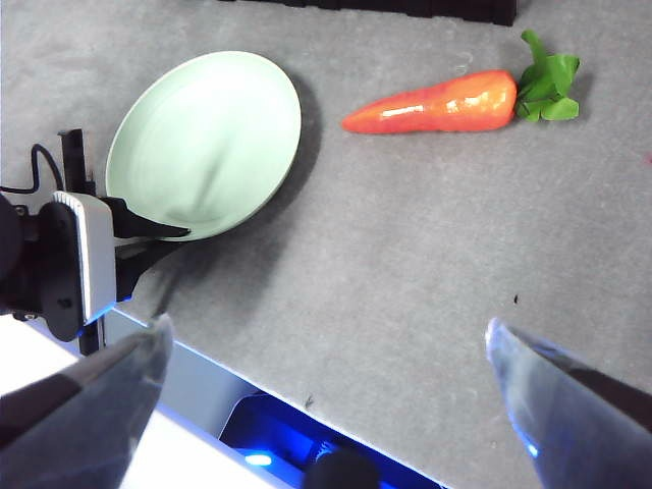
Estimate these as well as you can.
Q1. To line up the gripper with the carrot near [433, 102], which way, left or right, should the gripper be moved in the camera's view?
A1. right

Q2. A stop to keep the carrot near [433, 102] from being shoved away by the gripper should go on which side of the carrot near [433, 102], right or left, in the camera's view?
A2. right

